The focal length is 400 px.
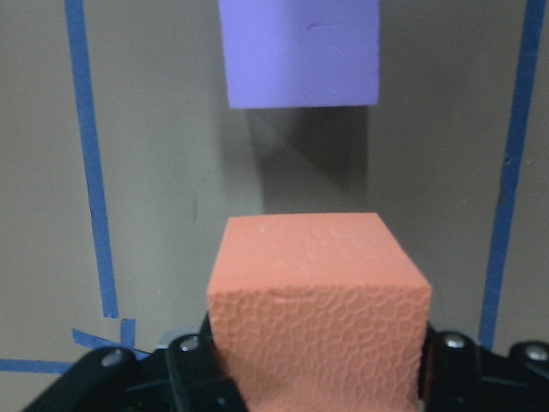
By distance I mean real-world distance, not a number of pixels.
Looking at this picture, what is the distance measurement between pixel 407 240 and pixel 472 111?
8.0cm

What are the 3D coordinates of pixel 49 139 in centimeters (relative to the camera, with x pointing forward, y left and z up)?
(23.2, 13.4, 3.8)

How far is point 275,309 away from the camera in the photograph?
0.354 feet

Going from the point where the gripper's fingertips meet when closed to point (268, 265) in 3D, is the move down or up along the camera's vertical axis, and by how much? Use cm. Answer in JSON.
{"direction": "up", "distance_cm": 2.1}

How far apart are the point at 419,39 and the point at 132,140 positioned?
16.7 centimetres

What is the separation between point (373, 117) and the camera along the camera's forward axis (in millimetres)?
221

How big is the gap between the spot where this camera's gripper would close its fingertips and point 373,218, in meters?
0.04

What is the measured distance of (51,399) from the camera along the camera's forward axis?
0.287ft

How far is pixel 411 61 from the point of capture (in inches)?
8.40

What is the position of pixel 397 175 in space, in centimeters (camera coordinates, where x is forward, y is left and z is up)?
(22.9, -6.6, 1.7)

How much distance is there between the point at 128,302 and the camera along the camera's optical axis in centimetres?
25.6

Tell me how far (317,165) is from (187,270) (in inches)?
4.07

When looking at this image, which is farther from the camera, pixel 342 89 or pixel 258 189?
pixel 258 189

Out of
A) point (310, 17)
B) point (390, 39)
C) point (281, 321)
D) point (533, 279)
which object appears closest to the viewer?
point (281, 321)

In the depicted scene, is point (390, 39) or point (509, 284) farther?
point (509, 284)

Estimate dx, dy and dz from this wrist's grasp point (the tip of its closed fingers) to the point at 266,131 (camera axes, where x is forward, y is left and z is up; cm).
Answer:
(6.6, 2.0, 8.0)

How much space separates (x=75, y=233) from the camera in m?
0.25

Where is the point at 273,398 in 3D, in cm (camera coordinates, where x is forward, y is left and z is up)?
(11.8, 0.2, -5.7)

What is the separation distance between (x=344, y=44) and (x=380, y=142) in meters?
0.08

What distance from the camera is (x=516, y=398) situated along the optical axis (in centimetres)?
8.9

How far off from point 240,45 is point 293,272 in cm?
9.2

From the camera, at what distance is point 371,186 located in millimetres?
230

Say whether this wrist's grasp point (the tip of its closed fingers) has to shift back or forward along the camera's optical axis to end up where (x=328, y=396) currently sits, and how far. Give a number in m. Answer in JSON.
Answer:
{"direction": "back", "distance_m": 0.041}

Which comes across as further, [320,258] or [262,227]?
[262,227]

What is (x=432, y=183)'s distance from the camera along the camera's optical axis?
9.01 inches

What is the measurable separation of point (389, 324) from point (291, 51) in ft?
0.34

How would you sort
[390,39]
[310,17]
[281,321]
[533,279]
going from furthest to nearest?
[533,279]
[390,39]
[310,17]
[281,321]
